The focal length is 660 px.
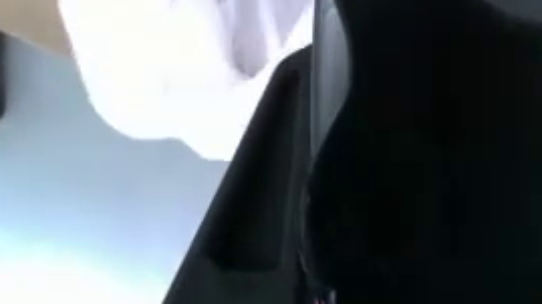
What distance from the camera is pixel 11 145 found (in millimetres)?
2024

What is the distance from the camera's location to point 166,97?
388 mm

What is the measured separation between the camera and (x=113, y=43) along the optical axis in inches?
15.13

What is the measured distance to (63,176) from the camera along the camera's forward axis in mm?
1893

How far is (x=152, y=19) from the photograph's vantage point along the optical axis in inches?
15.91

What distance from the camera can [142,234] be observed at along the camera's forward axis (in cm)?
173.0

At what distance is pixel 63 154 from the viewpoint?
1.88m

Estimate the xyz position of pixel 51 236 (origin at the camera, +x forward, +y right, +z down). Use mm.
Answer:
(1971, -603, 232)

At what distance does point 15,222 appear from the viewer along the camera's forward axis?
2.08 metres

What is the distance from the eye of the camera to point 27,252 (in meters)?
2.06
